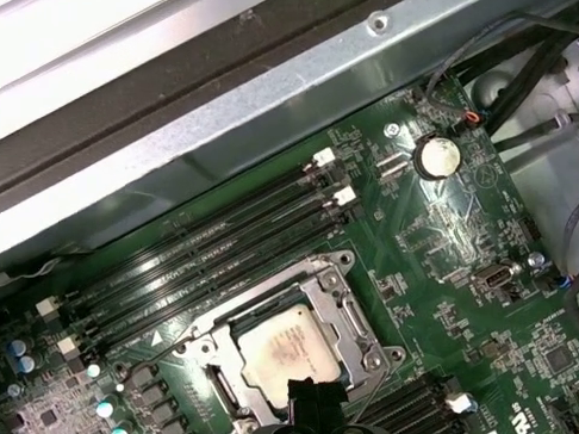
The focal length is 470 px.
The point at (266,268) is farther from the camera than the point at (315,60) by 0.145 metres.
Of the point at (45,274) and the point at (356,44), the camera is closer to the point at (356,44).
From the viewpoint of this photo, the point at (329,2) is 0.089 metres away.
